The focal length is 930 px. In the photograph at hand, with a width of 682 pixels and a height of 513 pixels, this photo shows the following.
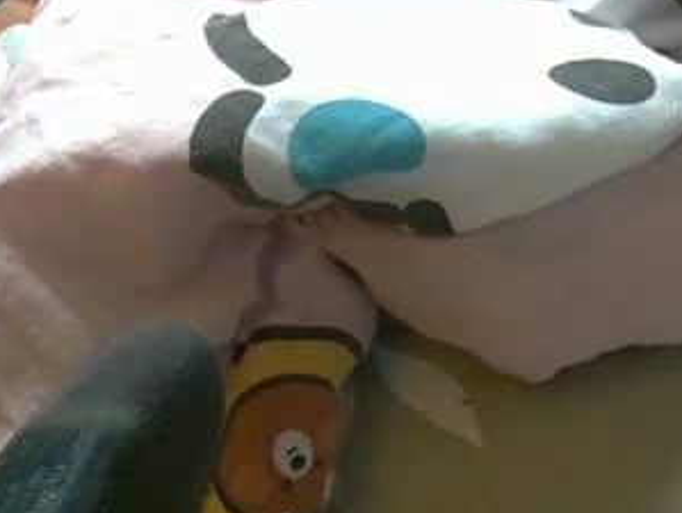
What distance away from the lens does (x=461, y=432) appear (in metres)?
0.26

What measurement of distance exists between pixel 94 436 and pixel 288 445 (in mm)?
165

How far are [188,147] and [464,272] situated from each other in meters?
0.07

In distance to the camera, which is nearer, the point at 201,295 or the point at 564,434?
the point at 201,295

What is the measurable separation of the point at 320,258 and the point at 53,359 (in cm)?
7.1

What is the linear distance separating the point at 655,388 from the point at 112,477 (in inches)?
8.17

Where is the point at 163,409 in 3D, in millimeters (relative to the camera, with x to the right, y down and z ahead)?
(-16, 14, 82)

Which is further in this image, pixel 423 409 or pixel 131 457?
pixel 423 409

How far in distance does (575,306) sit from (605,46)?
6.5 cm

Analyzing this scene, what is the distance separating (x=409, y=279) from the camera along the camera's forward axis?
8.90 inches

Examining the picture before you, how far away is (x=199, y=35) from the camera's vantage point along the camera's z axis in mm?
226

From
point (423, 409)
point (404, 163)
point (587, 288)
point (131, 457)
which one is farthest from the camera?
point (423, 409)

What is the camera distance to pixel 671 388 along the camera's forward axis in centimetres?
24.6

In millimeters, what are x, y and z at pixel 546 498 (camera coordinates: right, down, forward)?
(57, 68, 247)

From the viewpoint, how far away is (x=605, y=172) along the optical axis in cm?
21.2

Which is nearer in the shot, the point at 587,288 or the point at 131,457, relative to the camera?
the point at 131,457

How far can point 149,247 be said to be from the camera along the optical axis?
20.2 cm

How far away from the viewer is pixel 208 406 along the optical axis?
0.10 m

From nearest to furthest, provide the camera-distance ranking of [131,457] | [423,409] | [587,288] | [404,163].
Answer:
1. [131,457]
2. [404,163]
3. [587,288]
4. [423,409]

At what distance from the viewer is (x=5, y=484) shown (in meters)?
0.07

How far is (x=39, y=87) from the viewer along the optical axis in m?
0.23

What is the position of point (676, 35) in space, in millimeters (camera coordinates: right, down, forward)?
(93, -62, 252)

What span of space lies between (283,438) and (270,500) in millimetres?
16
